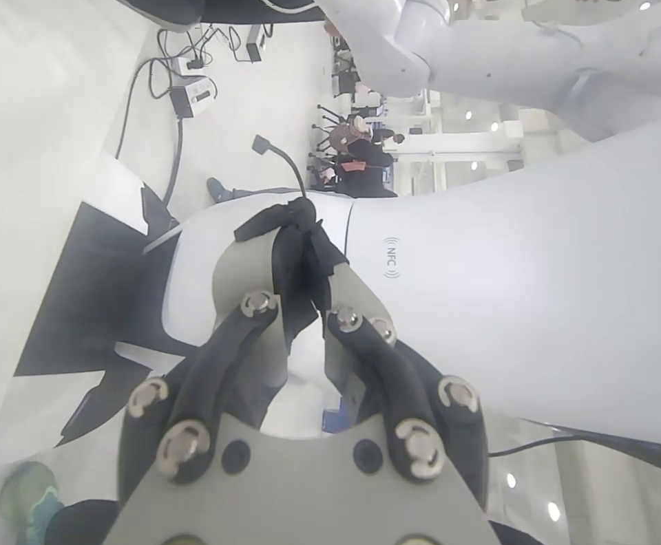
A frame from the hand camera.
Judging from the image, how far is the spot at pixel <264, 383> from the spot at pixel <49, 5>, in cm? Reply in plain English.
Looks like 31.6 centimetres.

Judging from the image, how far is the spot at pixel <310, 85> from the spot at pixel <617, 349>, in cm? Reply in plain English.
Looks like 419.1 centimetres.

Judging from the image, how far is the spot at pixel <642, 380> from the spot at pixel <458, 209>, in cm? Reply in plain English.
Looks like 16.3 centimetres.

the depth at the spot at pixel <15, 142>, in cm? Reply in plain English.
Estimated at 18.6 centimetres.

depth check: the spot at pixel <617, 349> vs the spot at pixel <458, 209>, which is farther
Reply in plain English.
I think the spot at pixel <458, 209>.

